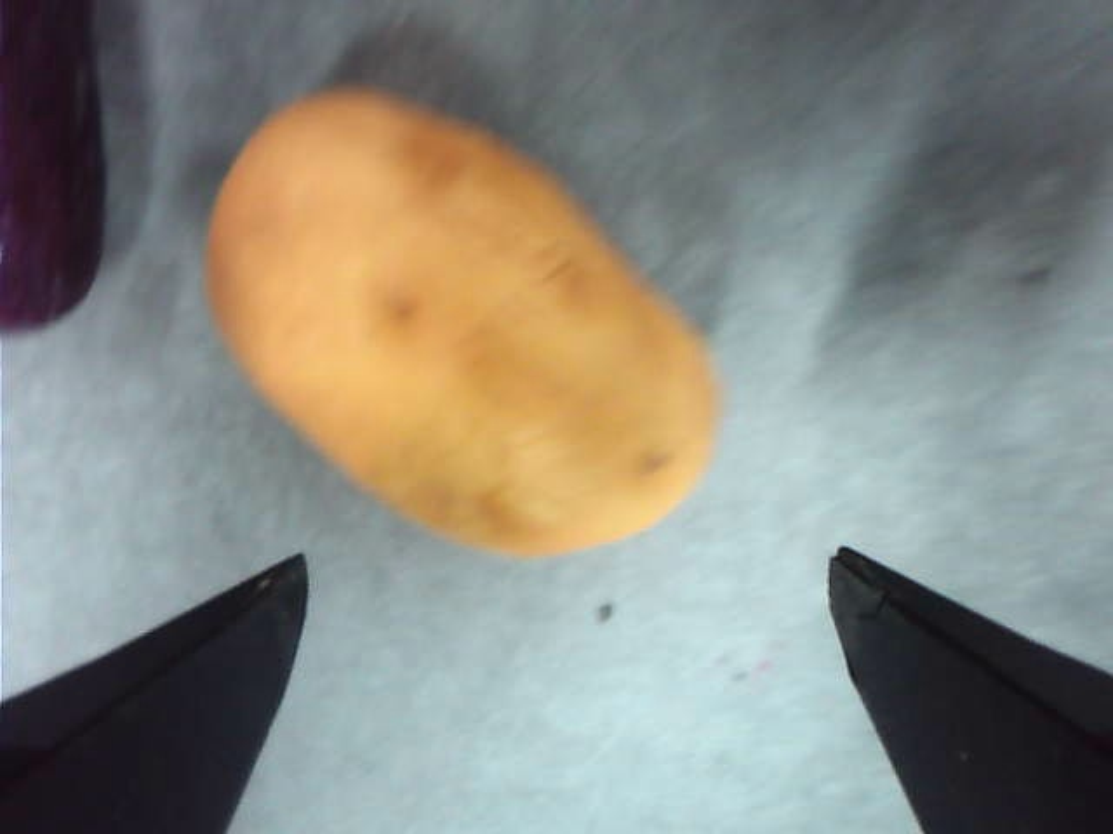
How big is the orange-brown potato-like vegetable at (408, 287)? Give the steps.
Physical span ≈ 9.4 cm
Edge pixels: (250, 137), (654, 522)
Span in the image = √((654 − 250)² + (522 − 137)²) = 558 px
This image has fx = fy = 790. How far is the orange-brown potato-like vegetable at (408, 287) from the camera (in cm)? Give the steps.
Distance = focal length × physical span ÷ span in the image = 790 × 9.4 ÷ 558 = 13.3 cm
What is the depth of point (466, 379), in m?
0.12
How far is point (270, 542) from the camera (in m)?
0.19
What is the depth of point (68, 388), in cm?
17.2
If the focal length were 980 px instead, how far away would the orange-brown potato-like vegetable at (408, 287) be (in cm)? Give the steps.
Distance = focal length × physical span ÷ span in the image = 980 × 9.4 ÷ 558 = 16.5 cm
